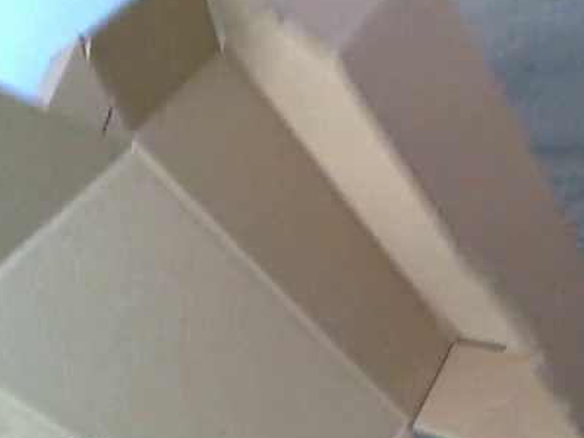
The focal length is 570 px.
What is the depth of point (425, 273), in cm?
24.1
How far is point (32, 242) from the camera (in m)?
0.177
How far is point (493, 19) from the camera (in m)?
0.408
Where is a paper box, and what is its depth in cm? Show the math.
Location: (176, 296)
Edge pixels: (30, 420), (344, 203)
Size in the image = sqrt((344 - 30)^2 + (420 - 203)^2) = 382 px
True size ≈ 13.7 cm
Depth = focal length * true size / size in the image = 570 * 13.7 / 382 = 20.4 cm
